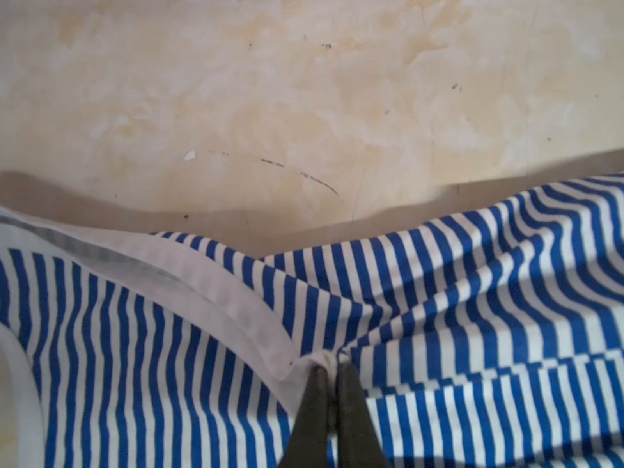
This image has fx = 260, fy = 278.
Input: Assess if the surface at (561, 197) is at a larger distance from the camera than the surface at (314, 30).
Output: no
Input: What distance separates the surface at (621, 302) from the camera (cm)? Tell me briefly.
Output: 10.7 centimeters or so.
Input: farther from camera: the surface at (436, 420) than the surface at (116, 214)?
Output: no
